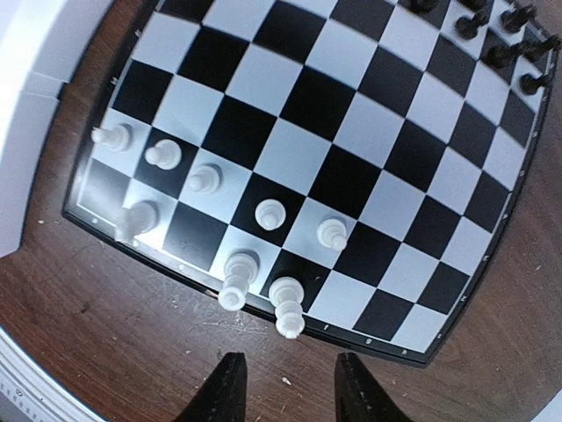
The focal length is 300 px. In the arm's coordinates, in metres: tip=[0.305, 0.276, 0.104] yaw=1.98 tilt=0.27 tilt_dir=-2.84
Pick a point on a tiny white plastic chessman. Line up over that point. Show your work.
Tiny white plastic chessman: at (285, 290)
Where the gripper would land: (287, 317)
Error right in the picture ≈ -0.001 m
Error up in the picture ≈ 0.001 m
Picture right, in the arm's axes = (cos(yaw), sin(yaw)) = (cos(1.98), sin(1.98)) = (-0.398, 0.917)
Picture up, in the arm's axes = (-sin(yaw), cos(yaw)) = (-0.917, -0.398)
Move = error right * picture right + error up * picture up = -0.001 * (-0.398, 0.917) + 0.001 * (-0.917, -0.398) = (-0.001, -0.001) m
Goal = tip + move = (0.305, 0.276) + (-0.001, -0.001) = (0.304, 0.275) m
Length of the move = sqrt((-0.001)^2 + (-0.001)^2) = 0.001 m
Lined up already (within 0.02 m)? 0.001 < 0.02, so yes
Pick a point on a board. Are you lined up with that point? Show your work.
Board: at (354, 112)
Where the gripper would land: (287, 317)
Error right in the picture ≈ 0.039 m
Error up in the picture ≈ 0.097 m
Picture right, in the arm's axes = (cos(yaw), sin(yaw)) = (cos(1.98), sin(1.98)) = (-0.398, 0.917)
Picture up, in the arm's axes = (-sin(yaw), cos(yaw)) = (-0.917, -0.398)
Move = error right * picture right + error up * picture up = 0.039 * (-0.398, 0.917) + 0.097 * (-0.917, -0.398) = (-0.104, -0.003) m
Goal = tip + move = (0.305, 0.276) + (-0.104, -0.003) = (0.201, 0.273) m
Length of the move = sqrt((-0.104)^2 + (-0.003)^2) = 0.104 m
Lined up (within 0.02 m)? 0.104 >= 0.02, so no
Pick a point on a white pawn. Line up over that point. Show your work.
White pawn: at (164, 156)
Where the gripper would land: (287, 317)
Error right in the picture ≈ -0.061 m
Error up in the picture ≈ 0.075 m
Picture right, in the arm's axes = (cos(yaw), sin(yaw)) = (cos(1.98), sin(1.98)) = (-0.398, 0.917)
Picture up, in the arm's axes = (-sin(yaw), cos(yaw)) = (-0.917, -0.398)
Move = error right * picture right + error up * picture up = -0.061 * (-0.398, 0.917) + 0.075 * (-0.917, -0.398) = (-0.044, -0.086) m
Goal = tip + move = (0.305, 0.276) + (-0.044, -0.086) = (0.261, 0.190) m
Length of the move = sqrt((-0.044)^2 + (-0.086)^2) = 0.097 m
Lined up already (within 0.02 m)? 0.097 >= 0.02, so no
